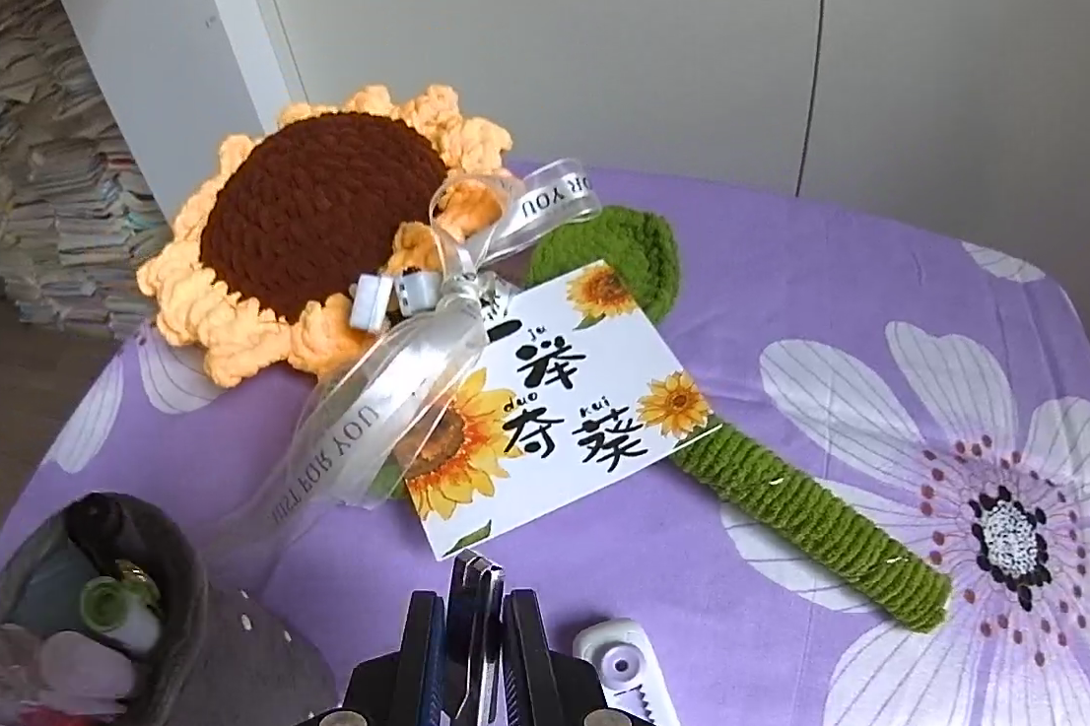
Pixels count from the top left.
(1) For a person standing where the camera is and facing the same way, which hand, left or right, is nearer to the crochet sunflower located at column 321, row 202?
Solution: left
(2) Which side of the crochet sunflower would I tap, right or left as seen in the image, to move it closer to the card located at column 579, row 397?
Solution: left
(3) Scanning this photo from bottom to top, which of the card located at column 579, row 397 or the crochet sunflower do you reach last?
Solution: the crochet sunflower
